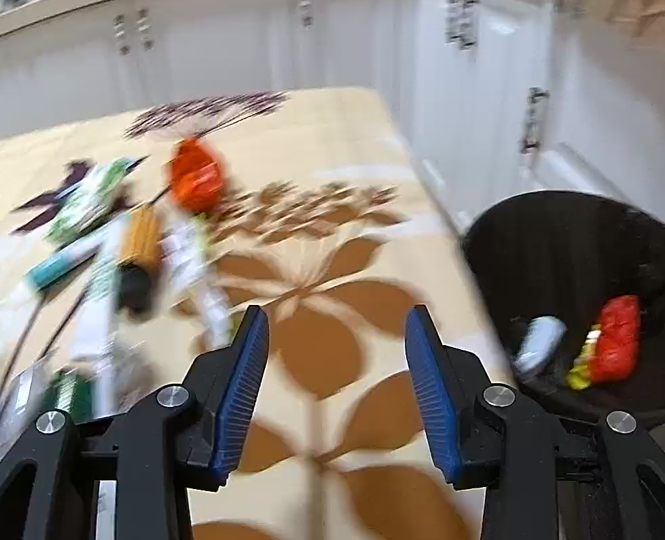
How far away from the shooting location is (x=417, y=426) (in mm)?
160

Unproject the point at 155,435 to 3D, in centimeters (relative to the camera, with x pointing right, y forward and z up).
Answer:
(-3.2, 6.8, -3.2)

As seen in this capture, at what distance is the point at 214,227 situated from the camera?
26.0 centimetres

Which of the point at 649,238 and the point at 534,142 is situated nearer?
the point at 649,238

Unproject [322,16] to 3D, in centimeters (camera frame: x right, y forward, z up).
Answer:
(-2.8, 98.5, 68.1)

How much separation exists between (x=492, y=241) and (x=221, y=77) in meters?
0.965

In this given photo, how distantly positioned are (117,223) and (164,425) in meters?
0.218

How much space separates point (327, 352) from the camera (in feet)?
0.625

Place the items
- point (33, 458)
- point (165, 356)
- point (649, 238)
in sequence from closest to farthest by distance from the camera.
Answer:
1. point (33, 458)
2. point (165, 356)
3. point (649, 238)

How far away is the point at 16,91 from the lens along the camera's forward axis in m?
0.928

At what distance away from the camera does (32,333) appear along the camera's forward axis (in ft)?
0.651

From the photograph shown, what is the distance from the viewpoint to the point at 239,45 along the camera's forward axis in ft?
3.299

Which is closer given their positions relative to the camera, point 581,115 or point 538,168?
point 581,115

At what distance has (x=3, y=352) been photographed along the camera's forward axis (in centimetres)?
18.7

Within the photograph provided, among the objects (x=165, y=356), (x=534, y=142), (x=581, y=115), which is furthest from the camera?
(x=534, y=142)

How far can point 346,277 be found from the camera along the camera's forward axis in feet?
0.732

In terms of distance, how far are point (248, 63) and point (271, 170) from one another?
0.908 metres

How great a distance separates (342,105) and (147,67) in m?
0.895

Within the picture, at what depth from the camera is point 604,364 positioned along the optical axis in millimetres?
341

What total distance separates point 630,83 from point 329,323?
486 mm

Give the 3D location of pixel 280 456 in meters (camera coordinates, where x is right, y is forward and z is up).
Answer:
(-0.020, 0.154, -0.075)

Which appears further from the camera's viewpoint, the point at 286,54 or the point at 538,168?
the point at 286,54

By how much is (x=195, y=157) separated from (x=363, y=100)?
211mm
